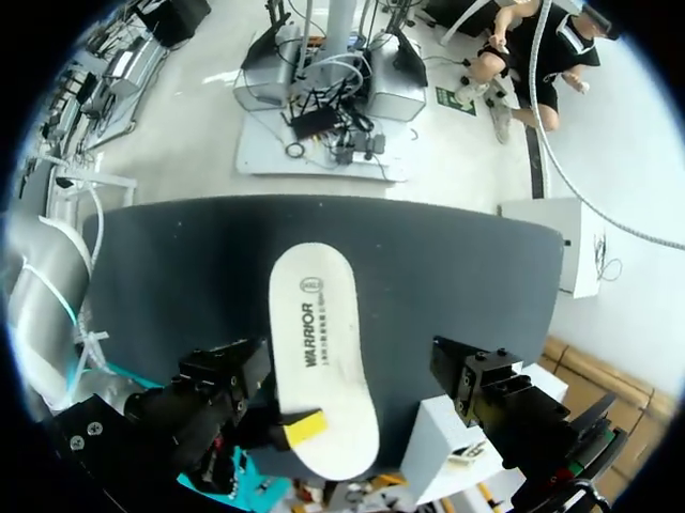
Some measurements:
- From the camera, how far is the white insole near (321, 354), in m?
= 0.165
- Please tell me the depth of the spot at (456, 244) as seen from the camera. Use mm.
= 337
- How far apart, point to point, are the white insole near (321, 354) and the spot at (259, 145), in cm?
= 98.5
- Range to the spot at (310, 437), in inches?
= 5.7
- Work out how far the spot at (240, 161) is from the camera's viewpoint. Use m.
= 0.844
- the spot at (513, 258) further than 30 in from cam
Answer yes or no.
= no
